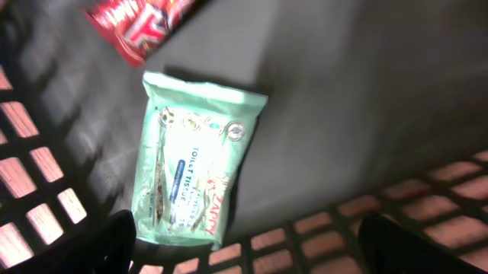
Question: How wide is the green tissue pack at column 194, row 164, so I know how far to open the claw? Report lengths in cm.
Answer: Somewhere near 7.4 centimeters.

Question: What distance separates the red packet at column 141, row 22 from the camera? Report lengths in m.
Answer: I'd say 0.160 meters.

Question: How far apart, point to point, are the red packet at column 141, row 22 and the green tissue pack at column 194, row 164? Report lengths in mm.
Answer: They're about 101 millimeters apart.

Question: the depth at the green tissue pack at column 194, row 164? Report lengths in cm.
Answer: I'd say 17.8 centimeters.

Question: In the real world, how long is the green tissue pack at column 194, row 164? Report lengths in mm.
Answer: Around 122 millimeters long.

